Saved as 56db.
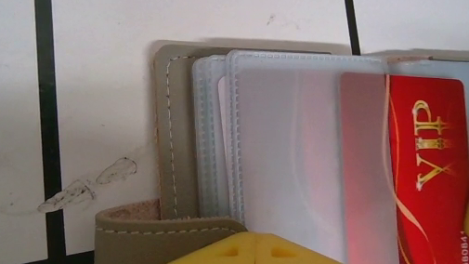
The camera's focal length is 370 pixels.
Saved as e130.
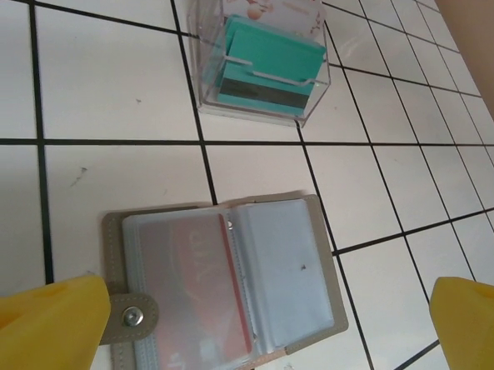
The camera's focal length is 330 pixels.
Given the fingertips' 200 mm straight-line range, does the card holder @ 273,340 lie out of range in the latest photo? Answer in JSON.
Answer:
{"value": false}
